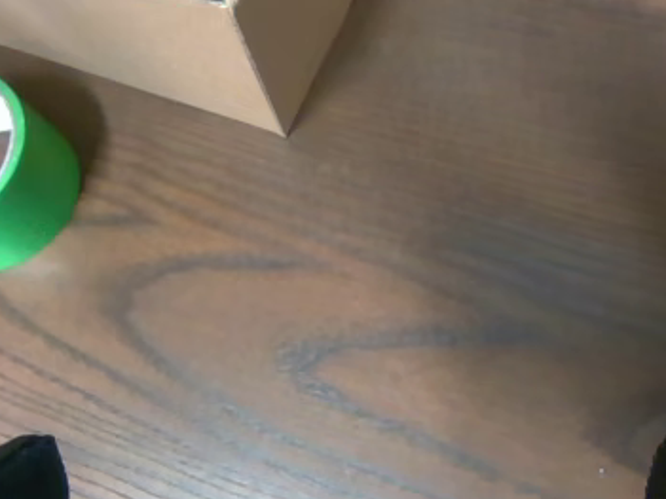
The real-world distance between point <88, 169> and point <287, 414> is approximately 16.8 cm.
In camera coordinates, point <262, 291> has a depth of 29.5 cm.
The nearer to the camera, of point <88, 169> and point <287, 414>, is point <287, 414>.
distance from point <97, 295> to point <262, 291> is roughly 8.3 cm
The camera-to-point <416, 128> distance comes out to 31.2 cm.
